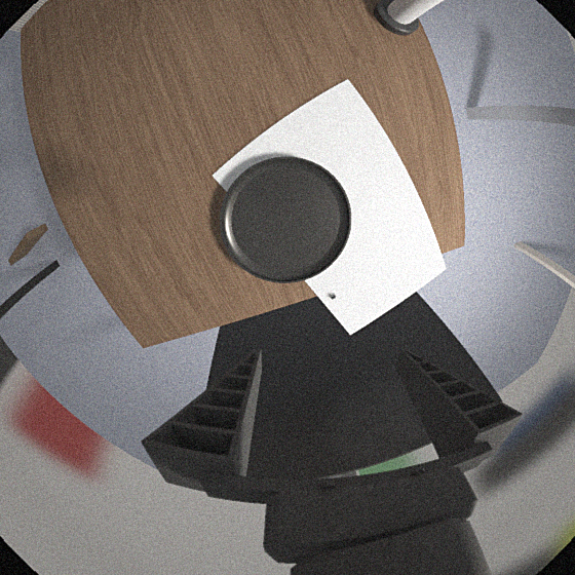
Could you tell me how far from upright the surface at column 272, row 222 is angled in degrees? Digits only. 90
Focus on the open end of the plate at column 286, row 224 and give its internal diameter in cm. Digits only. 22.7
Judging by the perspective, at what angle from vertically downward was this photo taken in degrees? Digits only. 31
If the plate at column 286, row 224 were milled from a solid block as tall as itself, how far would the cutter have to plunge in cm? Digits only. 1.4
